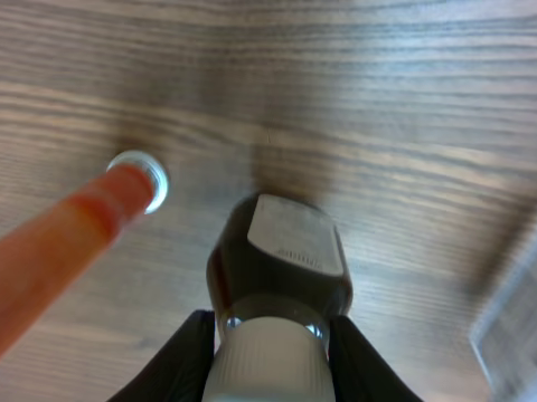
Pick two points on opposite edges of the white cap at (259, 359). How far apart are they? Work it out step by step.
Physical size ≈ 2.4 cm
Opposite edges: (215, 359), (326, 359)
Size in pixels = 326 - 215 = 111 px
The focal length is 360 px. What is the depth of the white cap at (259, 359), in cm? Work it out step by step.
Depth = focal length · physical size / size in pixels = 360 · 2.4 / 111 = 7.8 cm
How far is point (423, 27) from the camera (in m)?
0.156
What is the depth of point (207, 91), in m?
0.178
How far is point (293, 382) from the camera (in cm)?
7.0
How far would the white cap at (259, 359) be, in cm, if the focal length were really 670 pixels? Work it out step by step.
Depth = focal length · physical size / size in pixels = 670 · 2.4 / 111 = 14.5 cm
